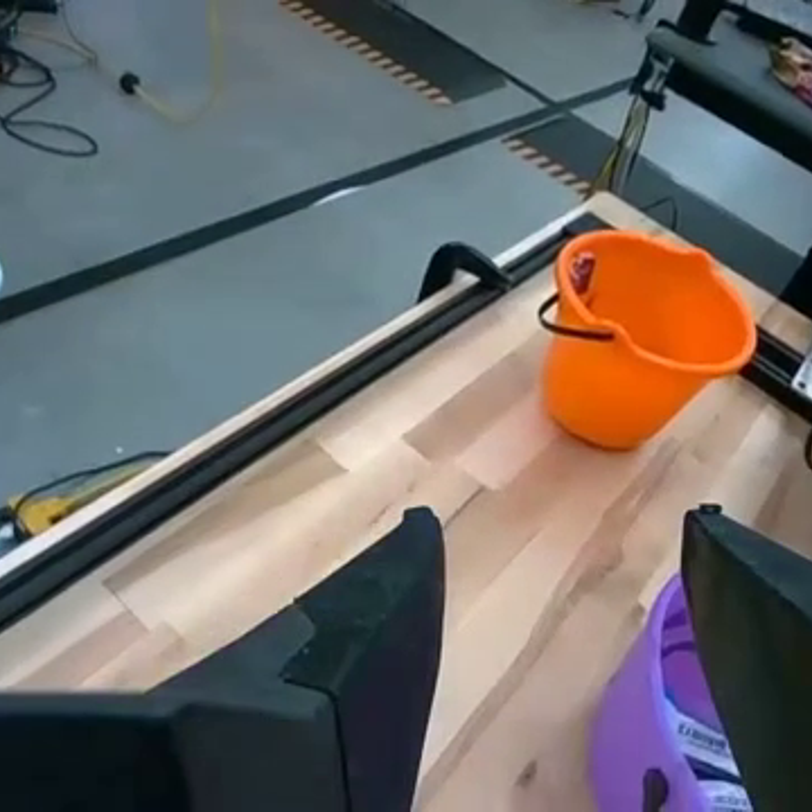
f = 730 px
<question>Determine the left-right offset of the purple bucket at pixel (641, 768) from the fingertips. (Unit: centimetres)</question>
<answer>right 5.9</answer>
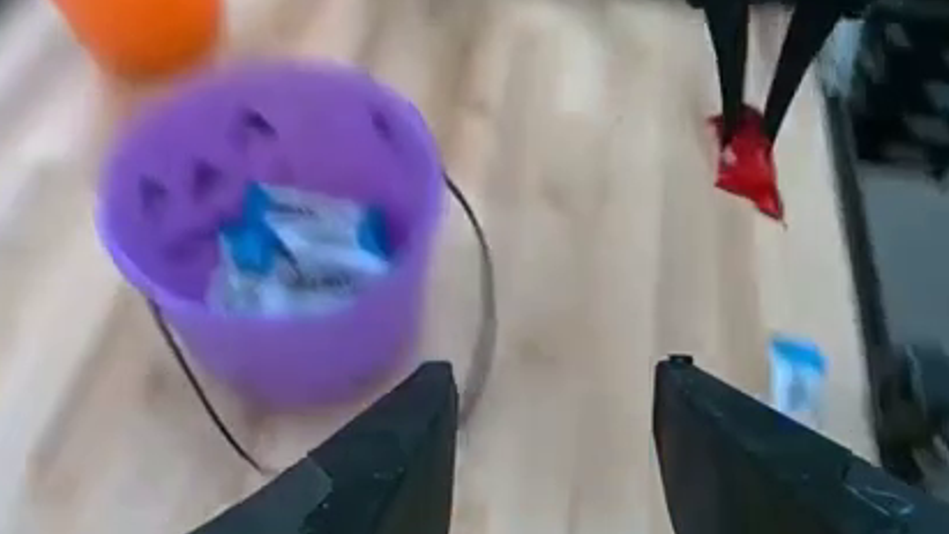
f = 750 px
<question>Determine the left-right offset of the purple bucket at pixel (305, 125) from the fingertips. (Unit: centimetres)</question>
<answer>left 12.5</answer>
